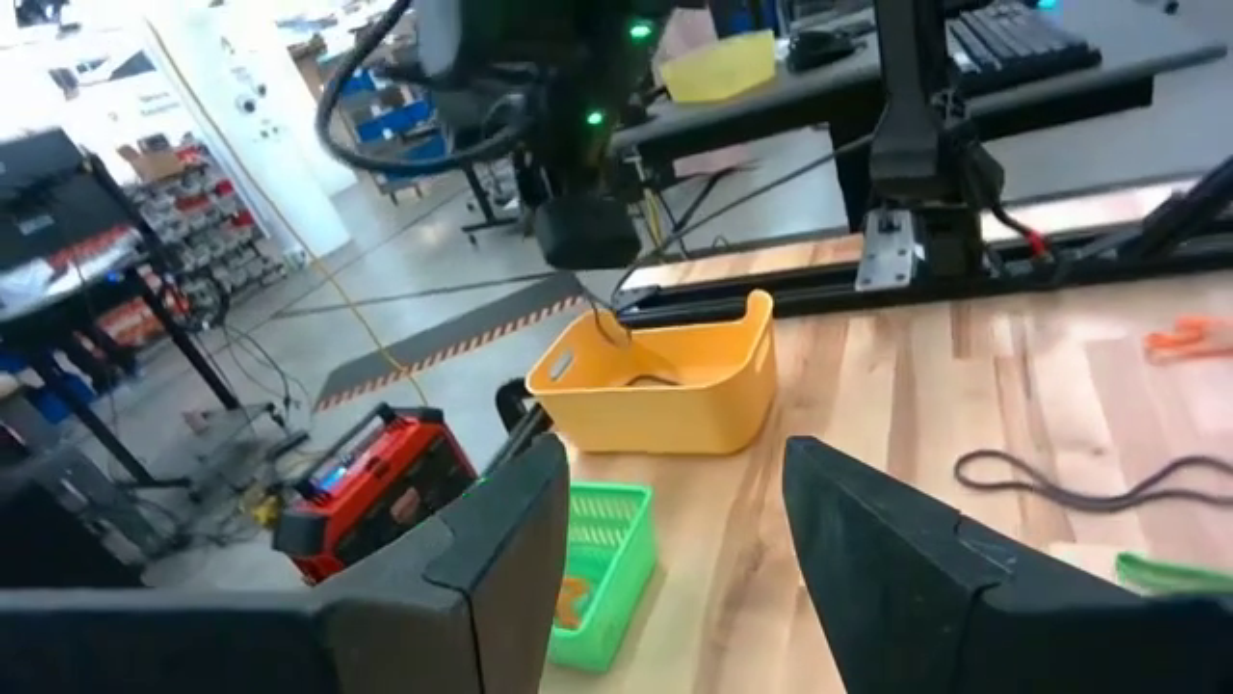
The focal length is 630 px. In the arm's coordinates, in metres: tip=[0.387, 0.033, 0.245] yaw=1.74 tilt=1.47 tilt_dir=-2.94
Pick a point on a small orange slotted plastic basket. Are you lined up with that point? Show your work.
Small orange slotted plastic basket: at (636, 392)
Where the gripper would land if lowered vertically: below the picture
Gap right in the picture ≈ -0.051 m
Gap up in the picture ≈ 0.321 m
Picture right, in the arm's axes = (cos(yaw), sin(yaw)) = (cos(1.74), sin(1.74)) = (-0.168, 0.986)
Picture up, in the arm's axes = (-sin(yaw), cos(yaw)) = (-0.986, -0.168)
Move = gap right × picture right + gap up × picture up = -0.051 × (-0.168, 0.986) + 0.321 × (-0.986, -0.168) = (-0.308, -0.104) m
New position = tip + move = (0.387, 0.033) + (-0.308, -0.104) = (0.079, -0.071) m
Length of the move = √((-0.308)² + (-0.104)²) = 0.325 m
Lined up (within 0.02 m)? 0.325 ≥ 0.02, so no
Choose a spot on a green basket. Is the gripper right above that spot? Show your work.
Green basket: at (619, 507)
Where the gripper would land if lowered vertically: below the picture
Gap right in the picture ≈ -0.077 m
Gap up in the picture ≈ 0.245 m
Picture right, in the arm's axes = (cos(yaw), sin(yaw)) = (cos(1.74), sin(1.74)) = (-0.168, 0.986)
Picture up, in the arm's axes = (-sin(yaw), cos(yaw)) = (-0.986, -0.168)
Move = gap right × picture right + gap up × picture up = -0.077 × (-0.168, 0.986) + 0.245 × (-0.986, -0.168) = (-0.229, -0.117) m
New position = tip + move = (0.387, 0.033) + (-0.229, -0.117) = (0.158, -0.084) m
Length of the move = √((-0.229)² + (-0.117)²) = 0.257 m
Lined up (within 0.02 m)? 0.257 ≥ 0.02, so no
